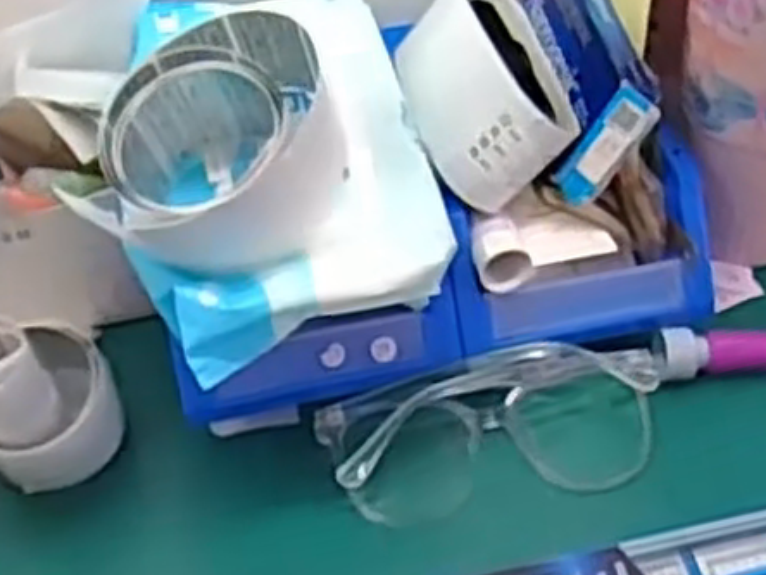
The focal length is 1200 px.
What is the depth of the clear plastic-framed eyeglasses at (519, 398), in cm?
52.1
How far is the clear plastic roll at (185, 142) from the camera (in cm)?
45.6
